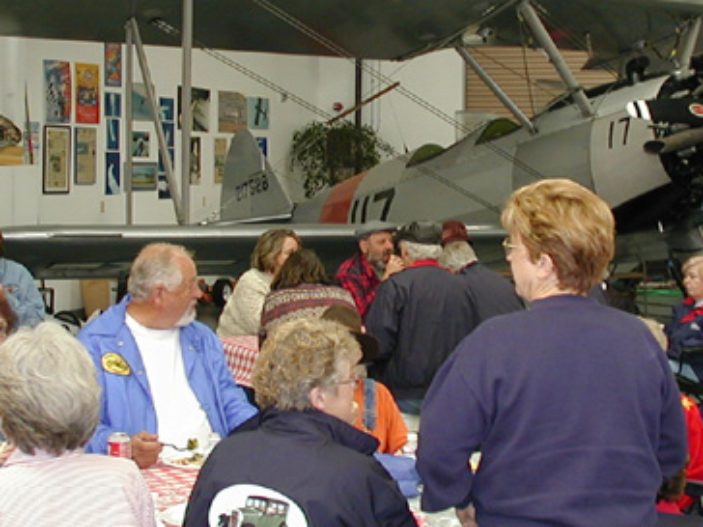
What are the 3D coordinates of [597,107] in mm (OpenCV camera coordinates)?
(1588, -1008, 6706)

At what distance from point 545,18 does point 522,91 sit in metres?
7.70

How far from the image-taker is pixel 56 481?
1.91 meters

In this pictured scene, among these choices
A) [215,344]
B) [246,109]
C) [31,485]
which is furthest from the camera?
[246,109]

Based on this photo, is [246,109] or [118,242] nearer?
[118,242]

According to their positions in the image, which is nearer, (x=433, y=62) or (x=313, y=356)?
(x=313, y=356)

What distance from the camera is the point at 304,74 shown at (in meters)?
15.3

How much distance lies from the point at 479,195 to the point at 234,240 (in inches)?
70.5

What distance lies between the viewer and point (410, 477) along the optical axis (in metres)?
2.67

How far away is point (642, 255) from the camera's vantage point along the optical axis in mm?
7376

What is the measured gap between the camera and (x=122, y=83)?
1157cm

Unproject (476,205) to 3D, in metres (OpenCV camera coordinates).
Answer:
(0.89, -0.41, 7.48)

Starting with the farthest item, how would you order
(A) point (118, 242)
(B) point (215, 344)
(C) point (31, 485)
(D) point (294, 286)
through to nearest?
1. (A) point (118, 242)
2. (D) point (294, 286)
3. (B) point (215, 344)
4. (C) point (31, 485)

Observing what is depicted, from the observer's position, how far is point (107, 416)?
2.97m

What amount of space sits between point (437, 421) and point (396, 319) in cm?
243

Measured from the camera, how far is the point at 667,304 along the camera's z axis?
12.1 metres

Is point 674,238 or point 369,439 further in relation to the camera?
point 674,238

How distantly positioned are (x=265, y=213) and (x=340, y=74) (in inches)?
266

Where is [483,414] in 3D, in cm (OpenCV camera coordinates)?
(24, 28, 195)

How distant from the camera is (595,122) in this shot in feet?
21.4

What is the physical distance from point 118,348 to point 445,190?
5.05 metres

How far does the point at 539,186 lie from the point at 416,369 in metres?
2.39

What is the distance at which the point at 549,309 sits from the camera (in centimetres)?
199
